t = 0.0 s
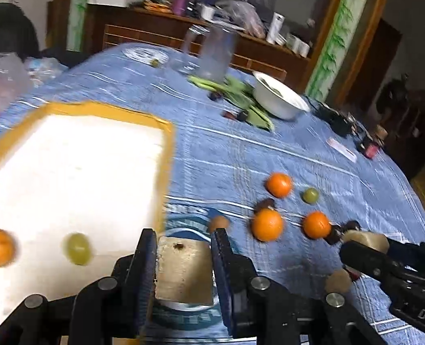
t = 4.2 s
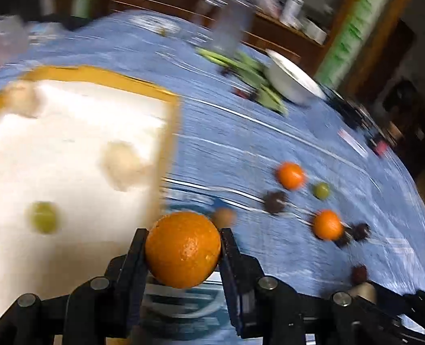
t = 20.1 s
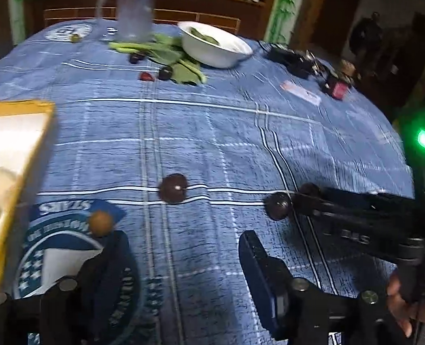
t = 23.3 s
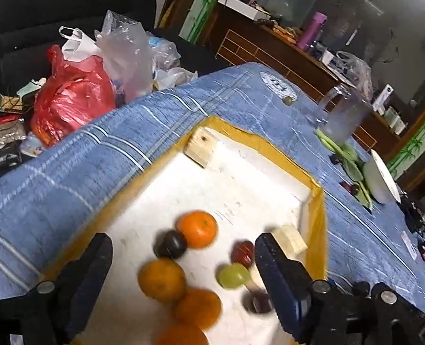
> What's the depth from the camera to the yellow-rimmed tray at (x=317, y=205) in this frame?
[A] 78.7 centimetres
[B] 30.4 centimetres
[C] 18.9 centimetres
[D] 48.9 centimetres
B
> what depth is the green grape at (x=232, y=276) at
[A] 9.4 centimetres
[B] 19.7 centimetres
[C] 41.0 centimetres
B
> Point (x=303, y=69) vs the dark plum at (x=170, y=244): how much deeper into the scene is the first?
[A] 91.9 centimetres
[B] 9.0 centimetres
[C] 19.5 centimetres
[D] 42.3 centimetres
A
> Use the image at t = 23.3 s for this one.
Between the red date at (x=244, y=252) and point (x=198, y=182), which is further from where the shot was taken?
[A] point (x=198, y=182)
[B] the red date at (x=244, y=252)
A
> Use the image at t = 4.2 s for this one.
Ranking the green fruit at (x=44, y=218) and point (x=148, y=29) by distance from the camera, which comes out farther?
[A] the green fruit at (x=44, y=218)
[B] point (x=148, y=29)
B
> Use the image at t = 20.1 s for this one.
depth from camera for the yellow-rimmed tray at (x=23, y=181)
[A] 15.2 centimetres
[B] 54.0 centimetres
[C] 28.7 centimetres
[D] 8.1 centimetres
A
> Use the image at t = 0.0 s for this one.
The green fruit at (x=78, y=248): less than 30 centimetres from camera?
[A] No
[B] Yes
B
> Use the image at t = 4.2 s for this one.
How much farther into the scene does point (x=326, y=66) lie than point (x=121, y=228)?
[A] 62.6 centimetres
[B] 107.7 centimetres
B
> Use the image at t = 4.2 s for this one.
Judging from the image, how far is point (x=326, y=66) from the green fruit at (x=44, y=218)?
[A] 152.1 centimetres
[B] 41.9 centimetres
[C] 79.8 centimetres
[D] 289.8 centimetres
A
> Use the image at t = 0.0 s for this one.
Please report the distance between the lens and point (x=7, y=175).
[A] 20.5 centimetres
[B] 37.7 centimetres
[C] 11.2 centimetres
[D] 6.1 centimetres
A
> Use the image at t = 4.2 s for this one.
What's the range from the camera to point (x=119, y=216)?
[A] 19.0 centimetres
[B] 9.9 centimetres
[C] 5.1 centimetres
A
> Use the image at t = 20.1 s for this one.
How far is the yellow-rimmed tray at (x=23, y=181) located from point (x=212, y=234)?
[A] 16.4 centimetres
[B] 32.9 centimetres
A
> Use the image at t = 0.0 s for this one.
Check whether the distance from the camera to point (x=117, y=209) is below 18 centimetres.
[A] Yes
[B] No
B
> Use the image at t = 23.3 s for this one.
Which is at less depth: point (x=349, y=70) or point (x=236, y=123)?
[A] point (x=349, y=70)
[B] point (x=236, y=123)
B
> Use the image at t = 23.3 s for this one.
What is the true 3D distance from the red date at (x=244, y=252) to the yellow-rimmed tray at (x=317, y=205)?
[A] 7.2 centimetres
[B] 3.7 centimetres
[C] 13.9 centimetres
C
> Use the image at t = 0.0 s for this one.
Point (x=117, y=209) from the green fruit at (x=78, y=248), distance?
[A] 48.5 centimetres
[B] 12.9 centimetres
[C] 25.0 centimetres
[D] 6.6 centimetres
D
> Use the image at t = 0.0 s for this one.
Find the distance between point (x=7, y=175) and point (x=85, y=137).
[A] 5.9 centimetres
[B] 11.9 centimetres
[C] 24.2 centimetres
B
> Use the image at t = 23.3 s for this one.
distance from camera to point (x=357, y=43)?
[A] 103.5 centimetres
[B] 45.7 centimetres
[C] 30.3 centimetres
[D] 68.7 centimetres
A
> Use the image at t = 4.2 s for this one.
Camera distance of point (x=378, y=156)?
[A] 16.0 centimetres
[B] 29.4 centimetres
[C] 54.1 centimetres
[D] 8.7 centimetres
C
